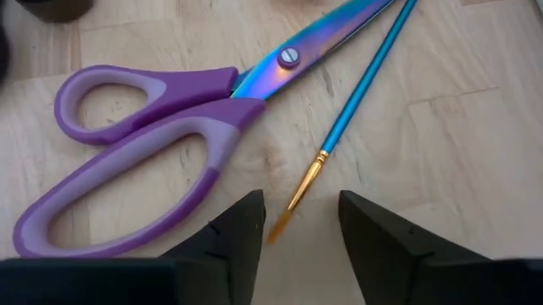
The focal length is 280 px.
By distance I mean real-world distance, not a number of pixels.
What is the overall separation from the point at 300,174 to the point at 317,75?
0.04 meters

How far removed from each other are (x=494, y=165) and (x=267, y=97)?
0.10 meters

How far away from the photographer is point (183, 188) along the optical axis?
10.4 centimetres

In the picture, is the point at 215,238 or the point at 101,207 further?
the point at 101,207

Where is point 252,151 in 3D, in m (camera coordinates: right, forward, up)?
(-0.007, 0.106, 0.001)

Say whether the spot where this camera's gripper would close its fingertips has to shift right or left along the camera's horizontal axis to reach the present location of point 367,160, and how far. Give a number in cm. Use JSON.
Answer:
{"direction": "right", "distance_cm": 2.7}

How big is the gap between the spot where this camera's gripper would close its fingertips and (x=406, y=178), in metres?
0.04

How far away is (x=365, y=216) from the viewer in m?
0.08

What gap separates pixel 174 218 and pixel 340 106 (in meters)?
0.08

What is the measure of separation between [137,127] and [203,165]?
0.099 feet

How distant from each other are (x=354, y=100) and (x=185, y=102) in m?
0.07

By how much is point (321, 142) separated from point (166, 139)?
0.06 m

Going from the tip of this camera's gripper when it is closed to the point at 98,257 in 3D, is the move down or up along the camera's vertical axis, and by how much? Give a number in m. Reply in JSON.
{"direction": "down", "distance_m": 0.018}

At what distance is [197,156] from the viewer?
4.17 inches

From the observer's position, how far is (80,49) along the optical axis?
11.5cm

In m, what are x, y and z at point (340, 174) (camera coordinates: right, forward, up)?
(0.027, 0.105, -0.008)

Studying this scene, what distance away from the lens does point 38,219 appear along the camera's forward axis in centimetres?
9.5

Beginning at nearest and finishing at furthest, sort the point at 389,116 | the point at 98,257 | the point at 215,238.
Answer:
the point at 215,238 < the point at 98,257 < the point at 389,116

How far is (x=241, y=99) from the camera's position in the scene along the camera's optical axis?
0.334ft

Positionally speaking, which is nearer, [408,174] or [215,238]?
[215,238]

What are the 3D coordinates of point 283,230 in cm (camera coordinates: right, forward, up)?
(0.5, 10.0, -2.8)

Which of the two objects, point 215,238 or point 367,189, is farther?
point 367,189

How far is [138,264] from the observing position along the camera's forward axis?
3.4 centimetres

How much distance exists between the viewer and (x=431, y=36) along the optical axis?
0.12 m

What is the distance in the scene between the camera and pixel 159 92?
0.10 m

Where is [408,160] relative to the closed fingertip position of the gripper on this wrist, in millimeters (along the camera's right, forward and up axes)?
(46, 2, 16)

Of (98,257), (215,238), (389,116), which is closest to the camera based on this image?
(215,238)
